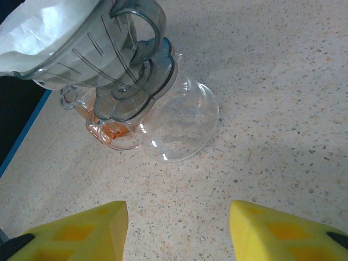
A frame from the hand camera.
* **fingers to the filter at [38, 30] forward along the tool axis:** 6cm
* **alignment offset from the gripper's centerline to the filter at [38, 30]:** 8cm left and 7cm up
